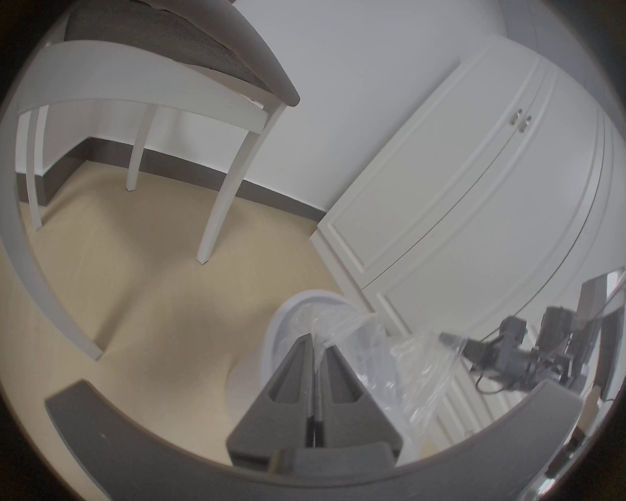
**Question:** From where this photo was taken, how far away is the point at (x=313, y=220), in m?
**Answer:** The camera is 1.137 m from the point at (x=313, y=220).

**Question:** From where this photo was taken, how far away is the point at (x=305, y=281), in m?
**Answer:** The camera is 0.632 m from the point at (x=305, y=281).

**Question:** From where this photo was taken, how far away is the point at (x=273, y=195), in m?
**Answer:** The camera is 0.842 m from the point at (x=273, y=195).

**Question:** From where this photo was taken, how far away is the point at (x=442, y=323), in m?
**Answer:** The camera is 0.444 m from the point at (x=442, y=323).

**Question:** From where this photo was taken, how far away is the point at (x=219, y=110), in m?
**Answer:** The camera is 0.136 m from the point at (x=219, y=110).

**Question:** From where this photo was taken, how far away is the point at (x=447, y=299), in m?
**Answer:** The camera is 0.445 m from the point at (x=447, y=299).

